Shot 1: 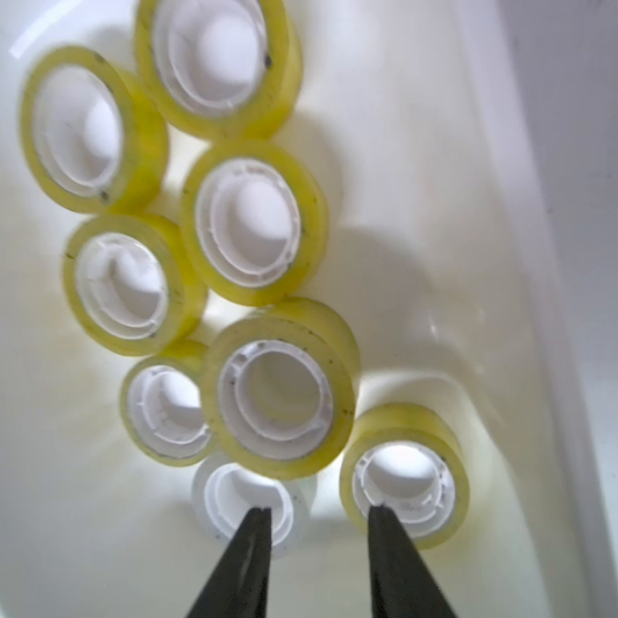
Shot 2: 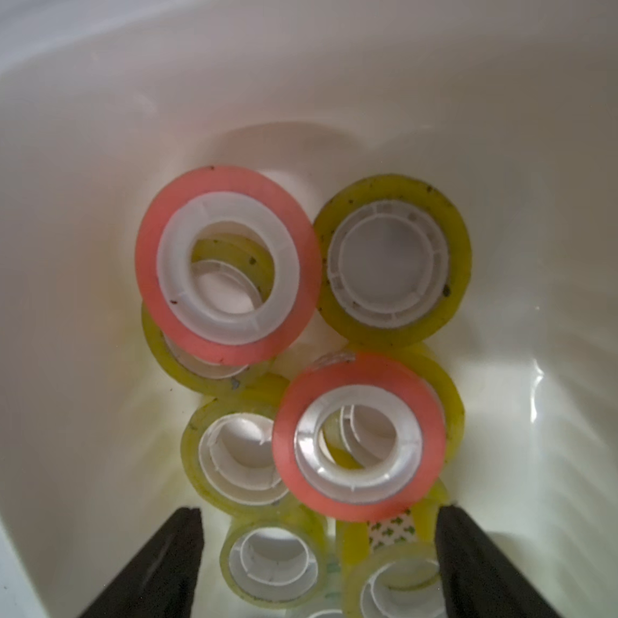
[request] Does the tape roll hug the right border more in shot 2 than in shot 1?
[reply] yes
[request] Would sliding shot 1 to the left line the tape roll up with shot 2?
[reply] no
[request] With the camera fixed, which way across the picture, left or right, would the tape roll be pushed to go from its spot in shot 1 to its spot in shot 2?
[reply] right
